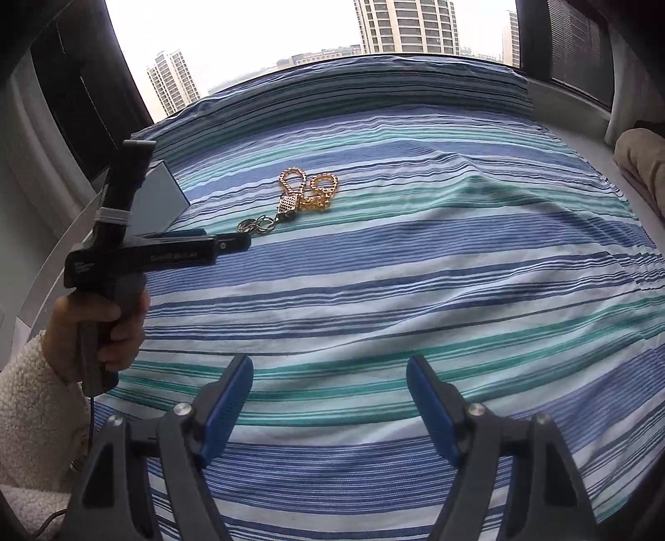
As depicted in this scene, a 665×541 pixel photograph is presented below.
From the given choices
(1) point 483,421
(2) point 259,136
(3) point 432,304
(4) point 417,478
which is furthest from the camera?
(2) point 259,136

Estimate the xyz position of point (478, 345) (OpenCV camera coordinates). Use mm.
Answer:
(113, 44, 167)

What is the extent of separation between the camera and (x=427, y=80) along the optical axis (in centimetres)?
42.3

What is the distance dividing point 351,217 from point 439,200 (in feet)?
0.346

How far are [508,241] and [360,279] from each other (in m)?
0.162

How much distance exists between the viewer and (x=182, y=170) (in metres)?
0.525

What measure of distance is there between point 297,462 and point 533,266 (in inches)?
10.47

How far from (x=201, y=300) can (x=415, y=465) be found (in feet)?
0.819

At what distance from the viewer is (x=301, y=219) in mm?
292

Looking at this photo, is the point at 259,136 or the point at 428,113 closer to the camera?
the point at 428,113

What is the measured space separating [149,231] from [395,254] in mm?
371

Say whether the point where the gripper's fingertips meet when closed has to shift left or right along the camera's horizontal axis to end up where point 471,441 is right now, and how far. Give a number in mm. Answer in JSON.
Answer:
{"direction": "right", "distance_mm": 43}

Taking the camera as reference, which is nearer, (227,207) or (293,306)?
(293,306)

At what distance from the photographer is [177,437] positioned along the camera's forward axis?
0.059 meters

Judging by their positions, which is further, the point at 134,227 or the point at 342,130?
the point at 342,130

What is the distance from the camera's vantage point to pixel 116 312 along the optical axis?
0.151 metres

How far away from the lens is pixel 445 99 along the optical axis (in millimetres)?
449

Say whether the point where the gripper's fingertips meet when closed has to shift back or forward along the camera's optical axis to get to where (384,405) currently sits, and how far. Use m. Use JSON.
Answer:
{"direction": "forward", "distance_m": 0.030}

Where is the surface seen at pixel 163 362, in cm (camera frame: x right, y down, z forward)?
(-17.1, 7.7, 21.4)

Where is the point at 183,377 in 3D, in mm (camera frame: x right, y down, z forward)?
(-137, 85, 200)

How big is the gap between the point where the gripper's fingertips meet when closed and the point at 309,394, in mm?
63

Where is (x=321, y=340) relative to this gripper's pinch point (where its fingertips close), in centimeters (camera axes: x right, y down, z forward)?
(-0.8, 0.5, 6.9)

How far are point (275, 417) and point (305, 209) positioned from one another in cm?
23.2

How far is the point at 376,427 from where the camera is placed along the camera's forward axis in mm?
151

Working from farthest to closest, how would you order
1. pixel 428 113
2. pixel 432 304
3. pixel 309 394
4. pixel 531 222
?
1. pixel 428 113
2. pixel 531 222
3. pixel 432 304
4. pixel 309 394

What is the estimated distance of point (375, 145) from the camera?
0.373m

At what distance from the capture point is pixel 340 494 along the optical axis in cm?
12.7
